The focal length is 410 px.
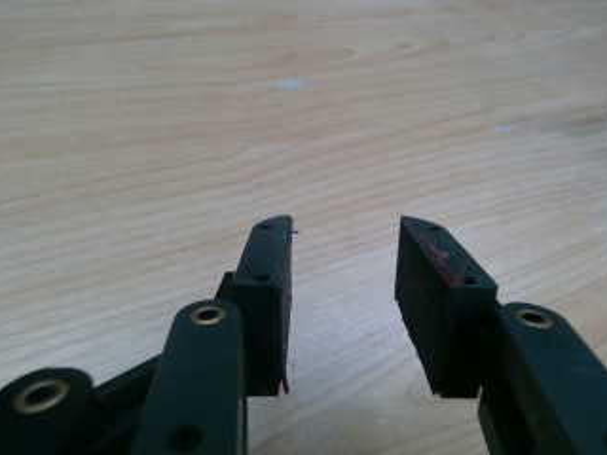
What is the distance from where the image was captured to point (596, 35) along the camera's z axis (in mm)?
361

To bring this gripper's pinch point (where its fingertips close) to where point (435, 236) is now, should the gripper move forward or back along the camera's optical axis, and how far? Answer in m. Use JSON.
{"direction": "back", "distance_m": 0.023}

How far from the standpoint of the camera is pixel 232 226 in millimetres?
163

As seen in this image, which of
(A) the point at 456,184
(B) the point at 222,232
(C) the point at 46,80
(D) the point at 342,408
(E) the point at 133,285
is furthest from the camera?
(C) the point at 46,80

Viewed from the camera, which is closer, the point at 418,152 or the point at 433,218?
the point at 433,218

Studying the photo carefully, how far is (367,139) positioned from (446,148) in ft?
0.139

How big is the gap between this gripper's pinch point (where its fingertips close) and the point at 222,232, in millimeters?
64

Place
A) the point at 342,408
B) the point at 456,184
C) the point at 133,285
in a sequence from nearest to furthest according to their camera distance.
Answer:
the point at 342,408 < the point at 133,285 < the point at 456,184

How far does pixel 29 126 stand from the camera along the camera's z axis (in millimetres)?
195

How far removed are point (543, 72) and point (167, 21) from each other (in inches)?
10.70

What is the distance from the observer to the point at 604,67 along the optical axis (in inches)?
12.33

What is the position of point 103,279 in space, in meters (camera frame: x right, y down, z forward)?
(-0.069, 0.018, 0.141)

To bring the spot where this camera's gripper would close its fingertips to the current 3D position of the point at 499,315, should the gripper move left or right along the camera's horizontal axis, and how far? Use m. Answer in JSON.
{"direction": "right", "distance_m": 0.023}

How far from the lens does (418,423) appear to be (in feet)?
0.386

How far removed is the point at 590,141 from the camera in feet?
0.772

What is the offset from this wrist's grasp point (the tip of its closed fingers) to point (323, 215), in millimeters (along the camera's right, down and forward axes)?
(-2, -13, 59)

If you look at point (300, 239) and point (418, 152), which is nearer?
point (300, 239)

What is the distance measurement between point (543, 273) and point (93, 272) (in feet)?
0.554

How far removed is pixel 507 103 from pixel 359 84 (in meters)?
0.094

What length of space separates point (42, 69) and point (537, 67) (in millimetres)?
329

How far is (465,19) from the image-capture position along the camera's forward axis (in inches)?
14.01

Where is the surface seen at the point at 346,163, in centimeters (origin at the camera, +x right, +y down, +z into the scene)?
(2.1, -3.1, 19.9)

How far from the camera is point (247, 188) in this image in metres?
0.180

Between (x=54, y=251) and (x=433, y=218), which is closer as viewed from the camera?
(x=54, y=251)

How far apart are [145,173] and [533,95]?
246 millimetres

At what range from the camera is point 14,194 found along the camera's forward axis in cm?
16.4

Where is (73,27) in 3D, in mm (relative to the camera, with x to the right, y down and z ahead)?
(-152, -132, 271)
